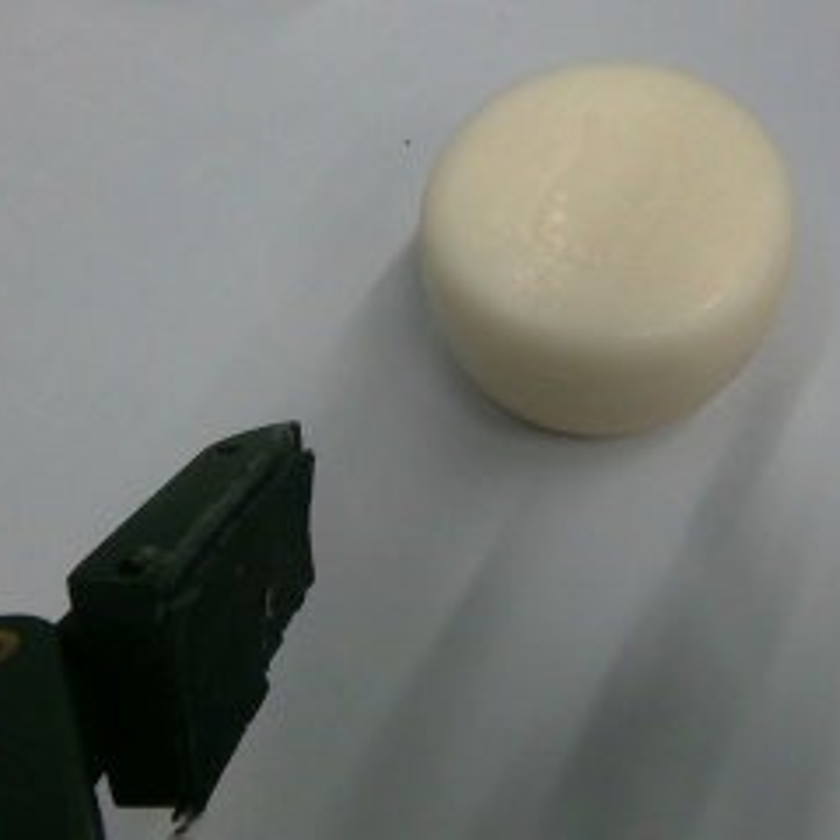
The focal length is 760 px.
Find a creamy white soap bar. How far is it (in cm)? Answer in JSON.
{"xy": [610, 201], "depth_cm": 12.4}
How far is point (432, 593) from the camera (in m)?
0.136
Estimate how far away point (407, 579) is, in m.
0.137
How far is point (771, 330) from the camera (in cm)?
15.4
